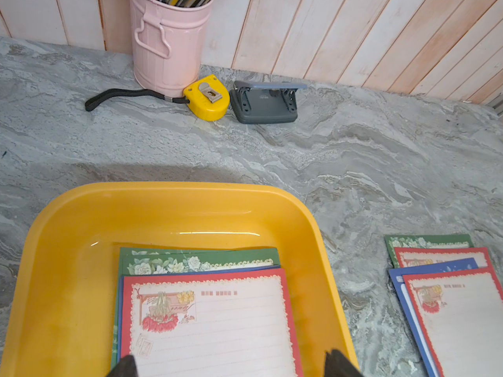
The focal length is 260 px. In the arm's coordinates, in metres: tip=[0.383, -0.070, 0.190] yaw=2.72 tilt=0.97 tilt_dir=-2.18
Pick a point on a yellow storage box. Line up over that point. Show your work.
Yellow storage box: at (67, 298)
Going straight down, the gripper lands at: (184, 361)
Offset right in the image ~ -0.105 m
Offset up in the image ~ 0.045 m
Image right, in the arm's axes = (cos(yaw), sin(yaw)) = (cos(2.72), sin(2.72)) = (-0.912, 0.409)
Image up, in the arm's axes = (-sin(yaw), cos(yaw)) = (-0.409, -0.912)
Move = offset right * image right + offset up * image up = -0.105 * (-0.912, 0.409) + 0.045 * (-0.409, -0.912) = (0.077, -0.084) m
Target = tip + move = (0.383, -0.070) + (0.077, -0.084) = (0.460, -0.154) m
Distance to move = sqrt(0.077**2 + (-0.084)**2) = 0.114 m
Lined up to begin with (within 0.02 m)? 0.114 >= 0.02, so no
